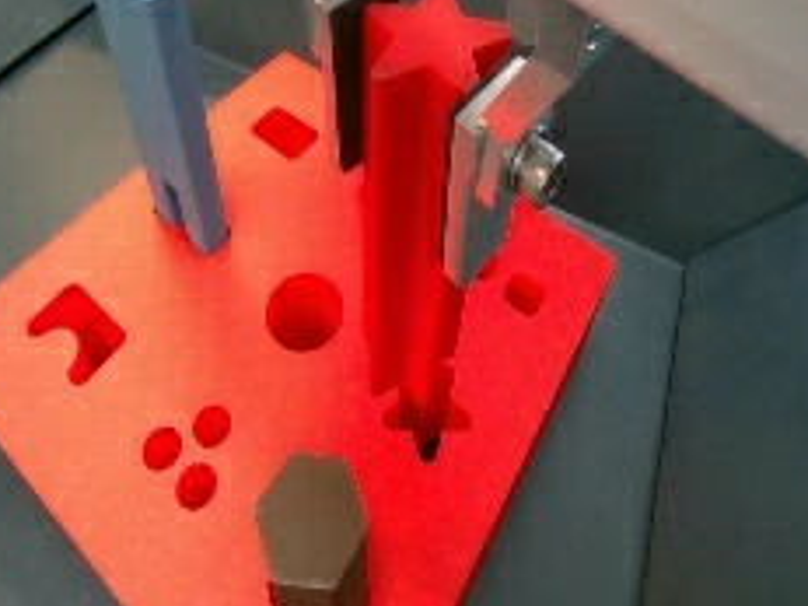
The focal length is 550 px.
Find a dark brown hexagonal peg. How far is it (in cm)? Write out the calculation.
Location: (316, 555)
Opposite edges: (267, 555), (365, 555)
Span in pixels = 365 - 267 = 98 px
Actual span ≈ 2.7 cm
Depth = focal length × actual span / span in pixels = 550 × 2.7 / 98 = 15.2 cm
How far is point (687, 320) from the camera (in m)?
0.314
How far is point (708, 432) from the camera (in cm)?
26.3
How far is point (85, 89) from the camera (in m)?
0.410
